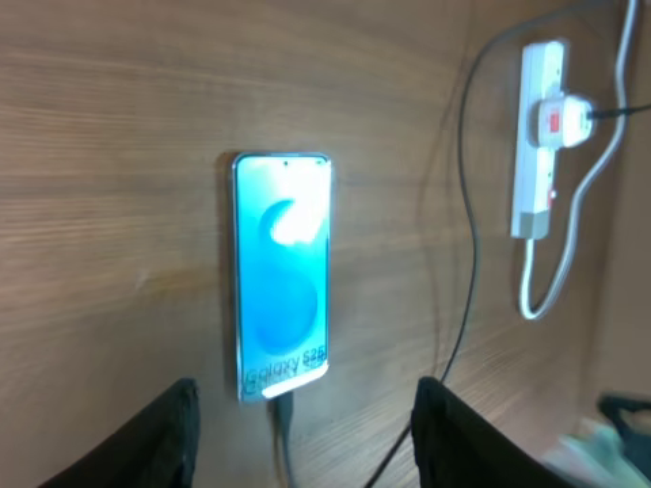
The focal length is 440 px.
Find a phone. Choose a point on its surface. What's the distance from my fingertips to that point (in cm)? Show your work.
Where the fingertips would meet: at (306, 400), depth ≈ 9.5 cm
Phone: at (284, 182), depth ≈ 25.1 cm
Forward = object depth − fingertip depth = 25.1 − 9.5 = 15.6 cm
Right of the fingertips ≈ -1.4 cm
Down from the fingertips ≈ -6.9 cm
Straight-line distance = √(forward² + right² + down²) = √(15.6² + (-1.4)² + (-6.9)²) = 17.1 cm
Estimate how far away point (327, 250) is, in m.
0.284
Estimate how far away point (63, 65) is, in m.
0.177
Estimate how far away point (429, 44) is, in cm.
33.7
